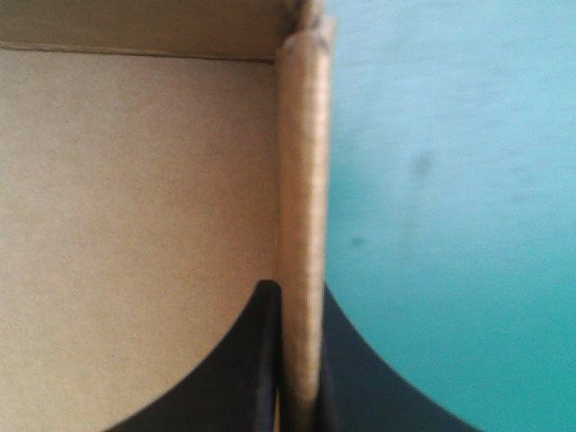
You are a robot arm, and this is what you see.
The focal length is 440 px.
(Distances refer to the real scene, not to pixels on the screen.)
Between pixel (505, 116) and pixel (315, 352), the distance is 135 millimeters.
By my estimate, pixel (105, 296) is 184 millimeters from the camera.
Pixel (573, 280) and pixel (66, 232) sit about 213 millimeters from each other.
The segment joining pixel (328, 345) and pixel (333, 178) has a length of 100 millimeters.
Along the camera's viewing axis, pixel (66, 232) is 177 millimeters out.
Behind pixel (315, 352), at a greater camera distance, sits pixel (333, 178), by 95 millimeters.
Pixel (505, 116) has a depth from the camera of 175 millimeters.
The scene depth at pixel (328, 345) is 85 millimeters.
